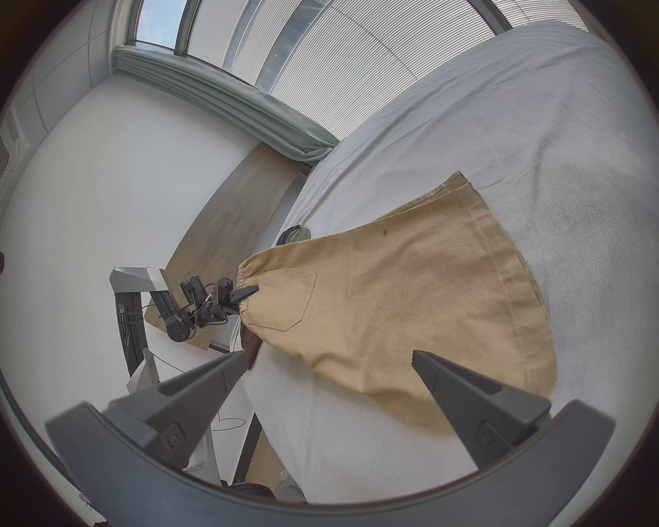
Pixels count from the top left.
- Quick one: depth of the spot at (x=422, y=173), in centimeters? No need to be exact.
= 27
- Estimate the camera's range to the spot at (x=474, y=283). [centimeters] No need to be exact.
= 14
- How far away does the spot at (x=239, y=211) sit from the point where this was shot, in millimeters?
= 1021
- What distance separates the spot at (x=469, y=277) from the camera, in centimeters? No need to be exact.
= 15
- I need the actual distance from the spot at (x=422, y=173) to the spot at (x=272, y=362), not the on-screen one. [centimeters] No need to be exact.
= 51
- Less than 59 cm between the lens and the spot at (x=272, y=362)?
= Yes.
